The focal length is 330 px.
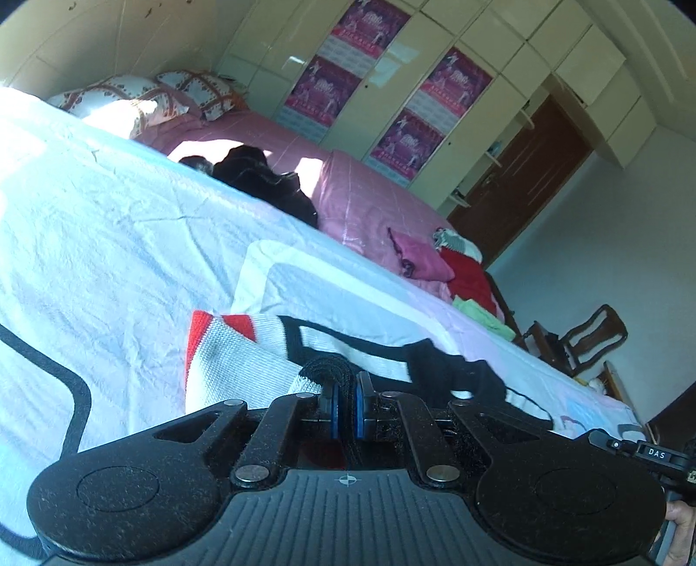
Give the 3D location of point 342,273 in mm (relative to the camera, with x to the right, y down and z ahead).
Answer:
(-7, -28, 330)

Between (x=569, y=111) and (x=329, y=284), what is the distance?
131.21 inches

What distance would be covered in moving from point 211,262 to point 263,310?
0.186 feet

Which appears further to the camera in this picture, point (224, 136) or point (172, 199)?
point (224, 136)

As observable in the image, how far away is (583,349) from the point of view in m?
2.088

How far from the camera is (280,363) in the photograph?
19.1 cm

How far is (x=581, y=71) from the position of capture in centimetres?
160.6

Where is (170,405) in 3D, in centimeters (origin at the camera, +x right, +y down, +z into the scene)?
(-9.5, 5.6, 14.8)

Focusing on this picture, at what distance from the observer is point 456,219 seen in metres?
3.135

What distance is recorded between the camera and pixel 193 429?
78mm

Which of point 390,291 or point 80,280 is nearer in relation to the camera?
point 80,280

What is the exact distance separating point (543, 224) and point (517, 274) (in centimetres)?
63.8

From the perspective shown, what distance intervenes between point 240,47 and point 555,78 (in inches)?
96.81

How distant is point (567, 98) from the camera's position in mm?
1939

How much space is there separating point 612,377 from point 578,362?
0.503 meters

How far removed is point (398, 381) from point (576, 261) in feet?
10.163

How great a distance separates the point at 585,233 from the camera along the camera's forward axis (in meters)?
2.485

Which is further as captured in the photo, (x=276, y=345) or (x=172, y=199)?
(x=172, y=199)

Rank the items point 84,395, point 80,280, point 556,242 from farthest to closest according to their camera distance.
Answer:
1. point 556,242
2. point 80,280
3. point 84,395

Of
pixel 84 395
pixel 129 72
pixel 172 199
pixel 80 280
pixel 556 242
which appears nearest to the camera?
pixel 84 395

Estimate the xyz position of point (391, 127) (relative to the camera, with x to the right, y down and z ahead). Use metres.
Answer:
(0.315, -1.282, 2.152)

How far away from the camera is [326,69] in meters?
1.848

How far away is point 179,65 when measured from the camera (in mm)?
1192
